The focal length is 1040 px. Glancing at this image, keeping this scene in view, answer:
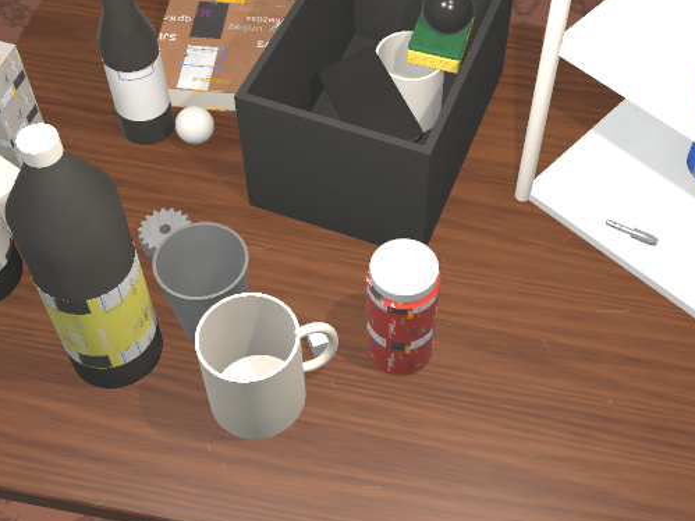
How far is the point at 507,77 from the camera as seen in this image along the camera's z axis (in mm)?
1256

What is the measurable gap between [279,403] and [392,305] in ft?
0.448

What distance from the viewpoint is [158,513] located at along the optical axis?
37.39 inches

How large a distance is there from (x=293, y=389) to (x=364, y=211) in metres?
0.219

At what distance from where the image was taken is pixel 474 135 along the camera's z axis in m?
1.196

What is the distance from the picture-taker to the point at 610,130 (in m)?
1.190

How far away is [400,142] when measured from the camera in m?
0.972

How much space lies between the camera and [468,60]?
1034 mm

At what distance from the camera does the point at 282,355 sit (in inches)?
40.33

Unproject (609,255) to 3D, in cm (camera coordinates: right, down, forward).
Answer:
(28.2, -0.5, 109.9)

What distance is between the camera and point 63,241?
82.9 cm

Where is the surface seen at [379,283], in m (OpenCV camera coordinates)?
(0.028, 0.020, 0.910)

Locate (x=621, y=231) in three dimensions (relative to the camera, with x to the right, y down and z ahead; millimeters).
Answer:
(298, -31, 1106)

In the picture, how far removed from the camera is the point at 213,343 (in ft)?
3.200
